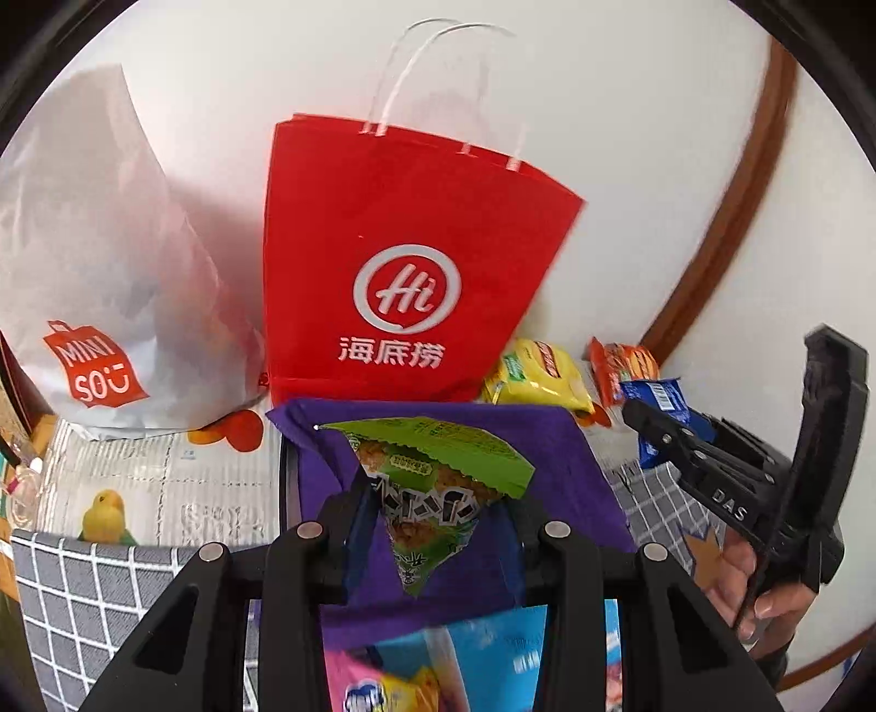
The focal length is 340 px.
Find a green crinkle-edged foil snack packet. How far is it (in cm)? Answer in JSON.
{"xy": [433, 473], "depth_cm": 9.0}
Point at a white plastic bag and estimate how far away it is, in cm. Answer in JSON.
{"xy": [165, 329], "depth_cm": 17.8}
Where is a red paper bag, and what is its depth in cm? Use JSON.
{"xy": [411, 248], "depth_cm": 23.0}
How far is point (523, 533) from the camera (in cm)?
7.3
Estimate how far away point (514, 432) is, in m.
0.39
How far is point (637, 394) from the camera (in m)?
0.18
